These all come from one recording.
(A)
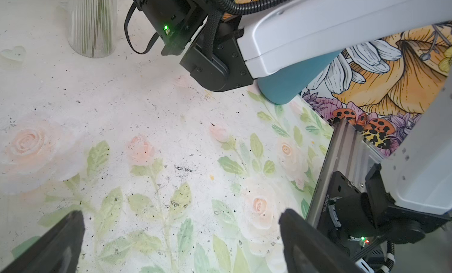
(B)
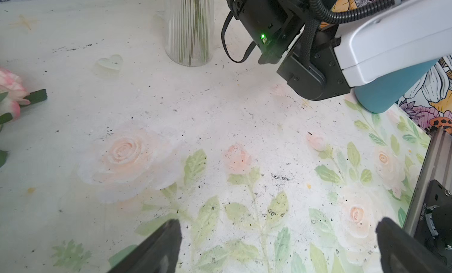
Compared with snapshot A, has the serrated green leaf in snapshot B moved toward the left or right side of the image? right
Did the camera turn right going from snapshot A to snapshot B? no
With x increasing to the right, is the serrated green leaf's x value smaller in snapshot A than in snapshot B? yes
